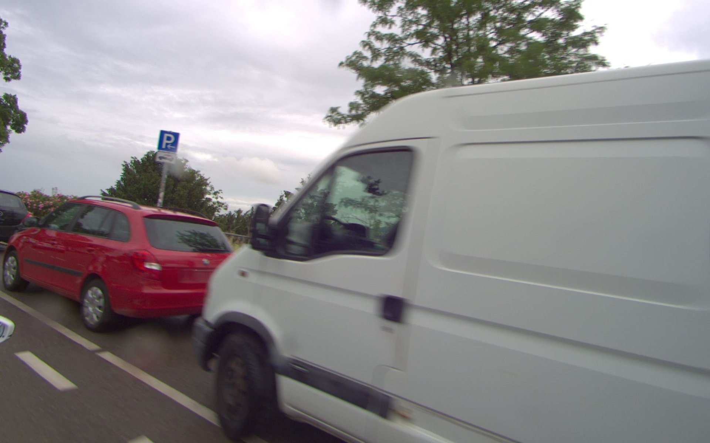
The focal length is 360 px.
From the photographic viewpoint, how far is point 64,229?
4983mm

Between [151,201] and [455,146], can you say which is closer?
[455,146]

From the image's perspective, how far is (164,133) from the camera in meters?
7.57

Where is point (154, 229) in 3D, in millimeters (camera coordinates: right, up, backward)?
(-2295, 26, -4149)

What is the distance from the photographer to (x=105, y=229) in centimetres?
449

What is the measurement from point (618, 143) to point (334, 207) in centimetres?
155

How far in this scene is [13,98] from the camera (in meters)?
23.3

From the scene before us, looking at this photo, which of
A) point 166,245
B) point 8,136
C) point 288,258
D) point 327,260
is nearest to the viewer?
point 327,260

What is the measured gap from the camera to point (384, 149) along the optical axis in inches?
85.8

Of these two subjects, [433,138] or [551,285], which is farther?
[433,138]

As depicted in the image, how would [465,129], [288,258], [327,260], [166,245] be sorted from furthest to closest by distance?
[166,245]
[288,258]
[327,260]
[465,129]

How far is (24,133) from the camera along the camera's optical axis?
2401 cm

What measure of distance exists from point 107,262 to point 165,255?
27.8 inches

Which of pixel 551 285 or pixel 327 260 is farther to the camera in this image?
pixel 327 260

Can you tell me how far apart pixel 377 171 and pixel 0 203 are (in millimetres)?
10958

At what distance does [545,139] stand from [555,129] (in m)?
0.06

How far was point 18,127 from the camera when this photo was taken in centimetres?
2334

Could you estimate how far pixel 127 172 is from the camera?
2125cm

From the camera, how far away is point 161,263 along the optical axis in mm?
4070

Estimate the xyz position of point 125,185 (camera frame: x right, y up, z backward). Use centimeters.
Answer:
(-1362, 263, -2152)

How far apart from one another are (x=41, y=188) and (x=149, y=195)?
7.62 metres

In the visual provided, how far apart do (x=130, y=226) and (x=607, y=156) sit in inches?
180

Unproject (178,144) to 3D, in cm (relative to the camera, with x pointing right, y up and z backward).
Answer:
(-371, 174, -759)
